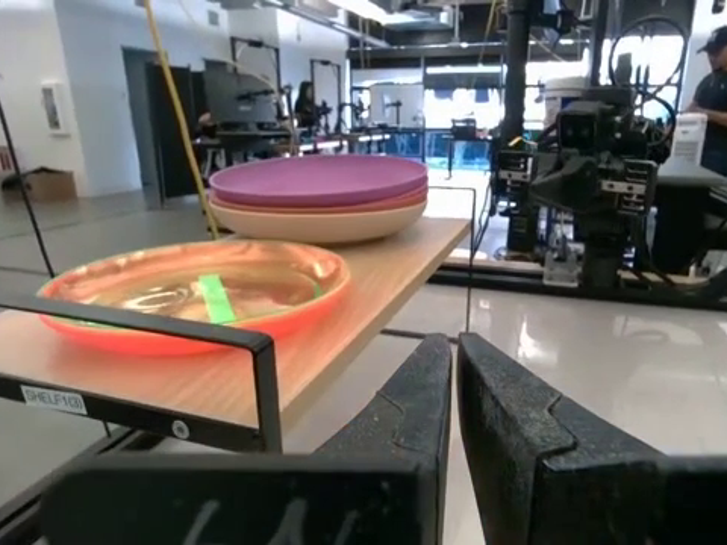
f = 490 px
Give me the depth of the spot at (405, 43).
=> 480.4 cm
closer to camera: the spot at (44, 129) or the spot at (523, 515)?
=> the spot at (523, 515)
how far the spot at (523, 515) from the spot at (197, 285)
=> 27.7 cm
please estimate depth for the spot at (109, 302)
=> 27.4 cm
